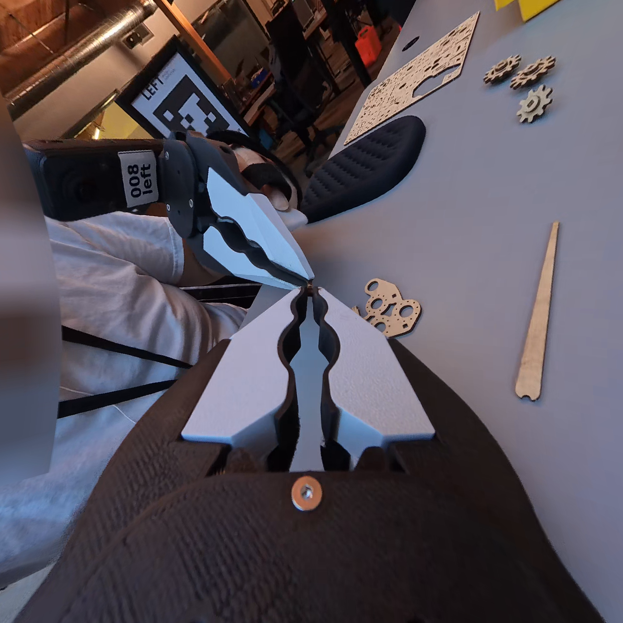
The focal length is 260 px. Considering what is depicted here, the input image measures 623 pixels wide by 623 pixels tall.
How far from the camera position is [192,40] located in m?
4.345

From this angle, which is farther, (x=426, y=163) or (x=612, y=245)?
(x=426, y=163)

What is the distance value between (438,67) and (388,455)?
1.648 feet

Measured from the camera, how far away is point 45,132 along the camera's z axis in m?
3.691

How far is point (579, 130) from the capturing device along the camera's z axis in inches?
6.80

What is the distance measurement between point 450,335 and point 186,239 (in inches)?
8.57

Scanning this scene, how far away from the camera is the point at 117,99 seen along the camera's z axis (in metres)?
0.654

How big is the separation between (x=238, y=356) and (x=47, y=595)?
58 millimetres

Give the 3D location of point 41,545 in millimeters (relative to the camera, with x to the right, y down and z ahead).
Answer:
(-254, 221, 246)

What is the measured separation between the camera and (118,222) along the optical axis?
14.31 inches

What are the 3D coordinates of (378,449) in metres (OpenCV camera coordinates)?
(0.016, 0.032, 0.060)

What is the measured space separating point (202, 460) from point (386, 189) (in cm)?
29.8

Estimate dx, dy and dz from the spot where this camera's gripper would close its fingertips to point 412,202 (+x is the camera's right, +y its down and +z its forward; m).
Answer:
(0.097, -0.090, 0.095)

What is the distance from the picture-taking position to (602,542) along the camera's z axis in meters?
0.087

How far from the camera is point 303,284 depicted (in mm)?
162

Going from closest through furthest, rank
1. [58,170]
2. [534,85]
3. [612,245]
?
[612,245], [58,170], [534,85]

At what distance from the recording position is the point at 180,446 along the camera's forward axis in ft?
0.204

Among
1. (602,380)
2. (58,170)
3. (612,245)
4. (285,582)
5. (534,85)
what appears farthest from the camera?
(534,85)

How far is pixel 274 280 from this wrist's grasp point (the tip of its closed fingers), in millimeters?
28

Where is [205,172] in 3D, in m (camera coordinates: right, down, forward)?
(-0.072, -0.095, 0.178)

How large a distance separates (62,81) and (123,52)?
4.323ft

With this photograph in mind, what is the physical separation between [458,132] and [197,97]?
2.645 feet

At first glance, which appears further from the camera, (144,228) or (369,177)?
(144,228)

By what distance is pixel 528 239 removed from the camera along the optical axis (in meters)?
0.157

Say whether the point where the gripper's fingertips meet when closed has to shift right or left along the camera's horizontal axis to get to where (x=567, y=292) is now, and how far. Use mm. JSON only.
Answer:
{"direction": "right", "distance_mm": 129}

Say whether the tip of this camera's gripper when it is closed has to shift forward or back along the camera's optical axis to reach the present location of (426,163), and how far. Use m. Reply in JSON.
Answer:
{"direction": "forward", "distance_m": 0.112}

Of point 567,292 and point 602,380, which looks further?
point 567,292
